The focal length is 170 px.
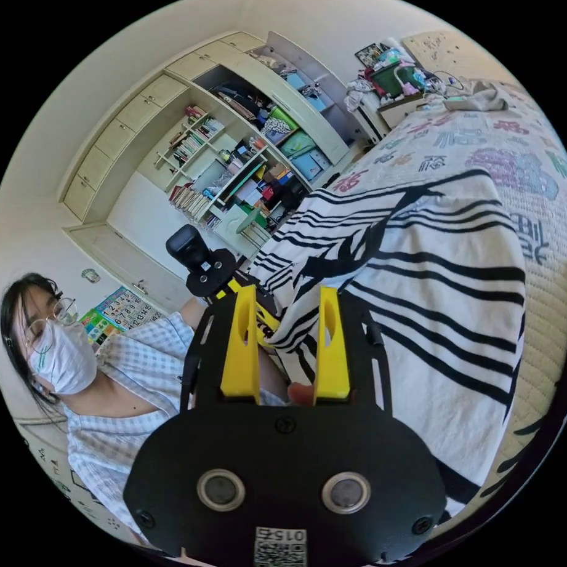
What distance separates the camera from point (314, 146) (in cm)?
161.4

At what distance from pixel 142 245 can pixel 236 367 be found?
2731 mm

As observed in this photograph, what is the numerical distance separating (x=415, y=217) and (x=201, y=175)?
2278 mm

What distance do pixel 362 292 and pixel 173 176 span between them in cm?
240.8

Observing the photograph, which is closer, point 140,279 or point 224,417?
point 224,417

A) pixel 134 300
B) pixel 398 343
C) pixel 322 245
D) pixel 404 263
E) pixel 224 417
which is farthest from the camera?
pixel 134 300

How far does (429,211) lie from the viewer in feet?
0.536

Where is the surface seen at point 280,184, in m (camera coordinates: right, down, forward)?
(-0.035, -1.049, 1.688)

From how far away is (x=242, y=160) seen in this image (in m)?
1.596

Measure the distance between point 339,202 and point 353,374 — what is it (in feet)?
1.191

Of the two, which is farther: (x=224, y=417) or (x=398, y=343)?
(x=398, y=343)

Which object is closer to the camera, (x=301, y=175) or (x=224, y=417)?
(x=224, y=417)

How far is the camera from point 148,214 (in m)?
1.796

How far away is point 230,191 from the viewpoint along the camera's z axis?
1.668m

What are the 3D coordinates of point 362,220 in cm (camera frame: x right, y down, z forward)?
(12.8, -10.3, 25.3)

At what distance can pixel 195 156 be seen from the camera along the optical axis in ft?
5.290

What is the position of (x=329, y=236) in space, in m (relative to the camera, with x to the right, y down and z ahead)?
(0.080, -0.082, 0.291)

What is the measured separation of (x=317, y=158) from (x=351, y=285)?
214.8 centimetres

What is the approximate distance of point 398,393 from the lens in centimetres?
9.5

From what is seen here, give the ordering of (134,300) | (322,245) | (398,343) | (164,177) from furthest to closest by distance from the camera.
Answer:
1. (164,177)
2. (134,300)
3. (322,245)
4. (398,343)

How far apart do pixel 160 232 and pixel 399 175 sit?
2571 mm

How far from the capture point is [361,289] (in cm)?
18.2

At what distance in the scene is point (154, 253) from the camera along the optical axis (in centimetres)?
201.2
